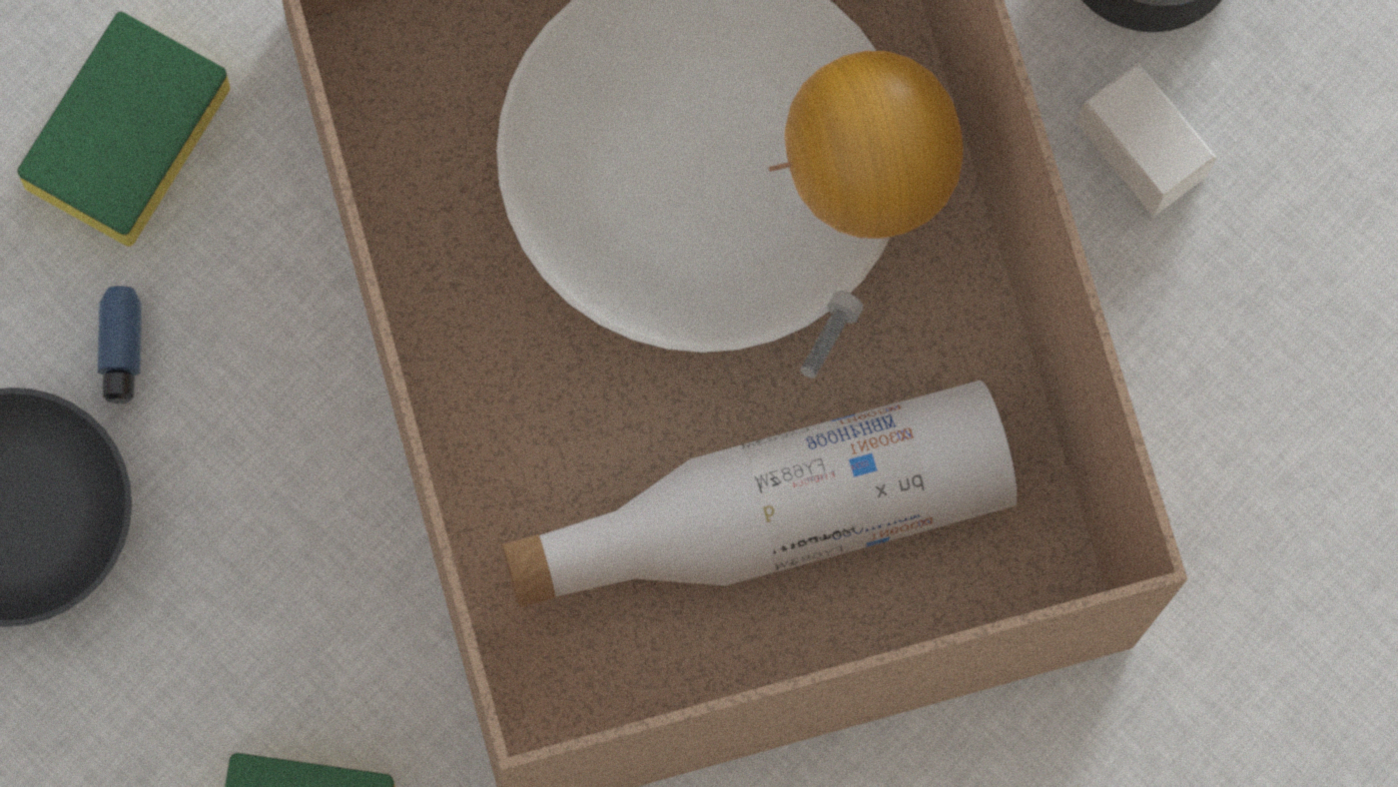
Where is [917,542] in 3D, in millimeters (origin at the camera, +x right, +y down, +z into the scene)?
(101, 69, 1870)

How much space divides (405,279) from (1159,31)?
0.38 m

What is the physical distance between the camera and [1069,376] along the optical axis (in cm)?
181.5

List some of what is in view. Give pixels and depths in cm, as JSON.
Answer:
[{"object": "bowl", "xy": [676, 168], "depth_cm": 190.4}, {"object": "plug", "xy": [119, 343], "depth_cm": 186.3}]

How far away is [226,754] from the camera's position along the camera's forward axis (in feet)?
6.04

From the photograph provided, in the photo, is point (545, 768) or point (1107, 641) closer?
point (545, 768)

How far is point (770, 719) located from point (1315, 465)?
31.1cm

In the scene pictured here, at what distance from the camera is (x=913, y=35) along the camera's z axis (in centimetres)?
192.8

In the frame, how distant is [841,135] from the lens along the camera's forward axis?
177.4 centimetres

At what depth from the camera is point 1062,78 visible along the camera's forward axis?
1928 mm

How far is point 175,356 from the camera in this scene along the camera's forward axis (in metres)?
1.88

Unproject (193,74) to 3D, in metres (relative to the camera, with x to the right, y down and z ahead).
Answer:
(-0.237, -0.149, 1.887)

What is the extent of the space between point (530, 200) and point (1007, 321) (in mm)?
232

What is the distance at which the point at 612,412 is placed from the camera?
188.0 cm

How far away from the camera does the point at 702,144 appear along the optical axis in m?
1.91

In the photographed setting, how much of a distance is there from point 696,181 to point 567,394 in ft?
0.39

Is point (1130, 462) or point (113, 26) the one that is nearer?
point (1130, 462)

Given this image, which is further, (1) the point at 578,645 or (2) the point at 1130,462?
(1) the point at 578,645
